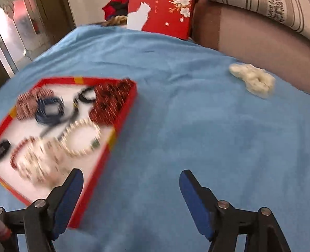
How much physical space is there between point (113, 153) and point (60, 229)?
169 millimetres

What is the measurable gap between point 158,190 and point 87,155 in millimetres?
112

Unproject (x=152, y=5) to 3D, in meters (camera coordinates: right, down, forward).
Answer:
(0.010, -0.404, 0.429)

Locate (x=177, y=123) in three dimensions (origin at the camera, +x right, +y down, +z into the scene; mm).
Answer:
(38, -4, 259)

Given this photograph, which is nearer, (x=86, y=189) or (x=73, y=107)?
(x=86, y=189)

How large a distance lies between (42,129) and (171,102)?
0.801 feet

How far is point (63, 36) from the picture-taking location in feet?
2.729

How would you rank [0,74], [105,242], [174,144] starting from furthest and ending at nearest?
[0,74] → [174,144] → [105,242]

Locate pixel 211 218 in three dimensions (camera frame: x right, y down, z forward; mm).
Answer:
(30, 45, 67)

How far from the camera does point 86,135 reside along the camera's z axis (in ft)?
0.771

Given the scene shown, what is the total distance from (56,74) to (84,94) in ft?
0.551

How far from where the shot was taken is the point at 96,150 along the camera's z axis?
0.221m

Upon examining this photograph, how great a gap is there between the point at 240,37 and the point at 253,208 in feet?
1.590

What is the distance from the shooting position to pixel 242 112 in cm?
27.5

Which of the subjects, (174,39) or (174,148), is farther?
(174,39)

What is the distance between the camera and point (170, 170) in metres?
0.209

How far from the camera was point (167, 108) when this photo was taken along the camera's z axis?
0.282 meters

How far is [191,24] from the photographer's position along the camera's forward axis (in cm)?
47.8

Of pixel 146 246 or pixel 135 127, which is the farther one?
pixel 135 127

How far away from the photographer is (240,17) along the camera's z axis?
0.377 m

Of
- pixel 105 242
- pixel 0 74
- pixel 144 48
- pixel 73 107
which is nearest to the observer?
pixel 105 242

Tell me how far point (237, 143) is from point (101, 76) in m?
0.317

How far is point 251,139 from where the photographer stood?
0.239 metres
